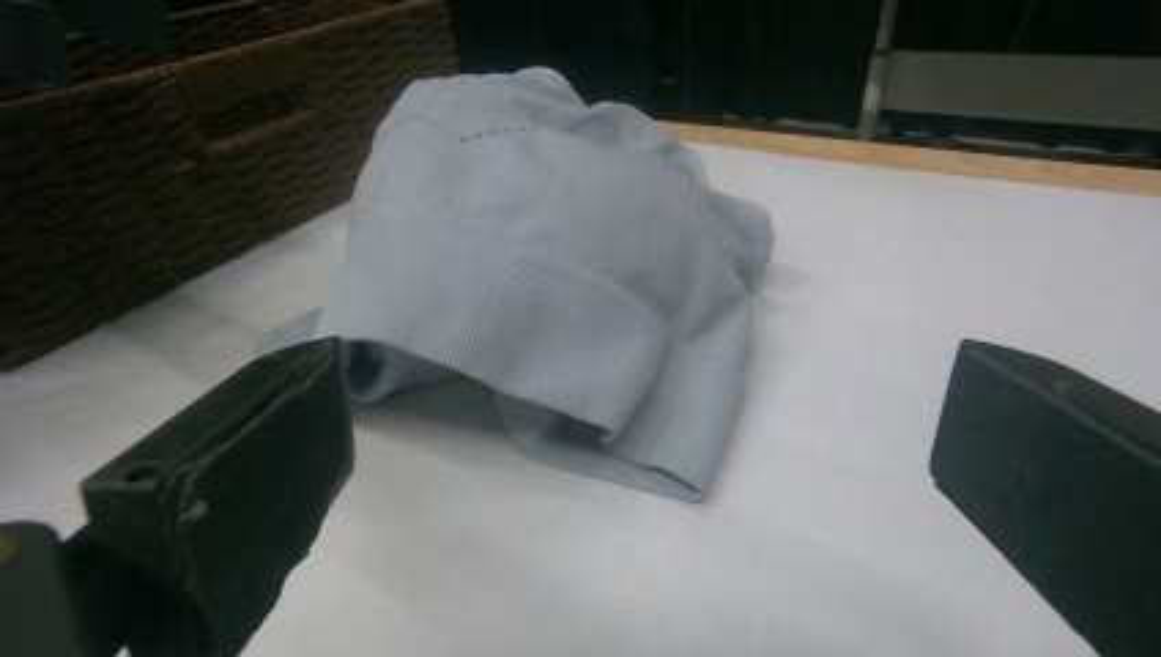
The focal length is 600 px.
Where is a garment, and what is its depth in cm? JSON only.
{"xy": [549, 231], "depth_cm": 21.6}
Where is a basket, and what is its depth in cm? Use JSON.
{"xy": [168, 151], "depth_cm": 34.9}
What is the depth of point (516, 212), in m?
0.218
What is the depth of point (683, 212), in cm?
24.5
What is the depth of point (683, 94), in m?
1.753
